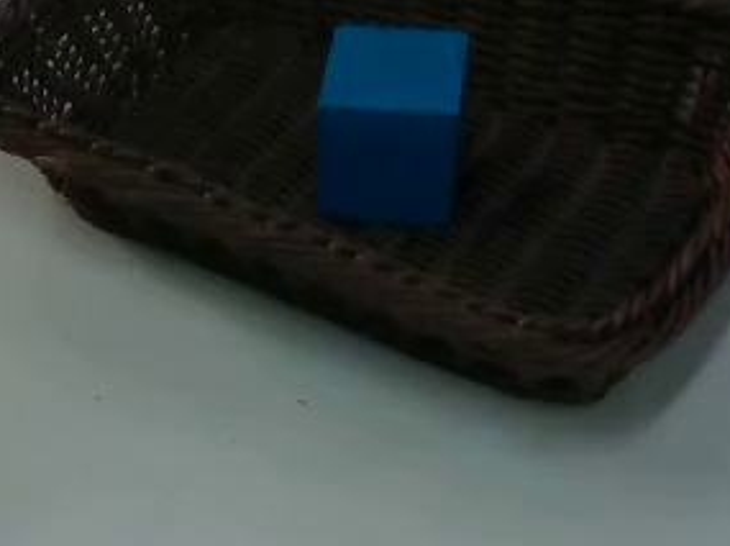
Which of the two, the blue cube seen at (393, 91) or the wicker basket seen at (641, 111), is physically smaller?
The blue cube.
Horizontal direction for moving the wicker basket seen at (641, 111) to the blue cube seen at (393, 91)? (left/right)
Left.
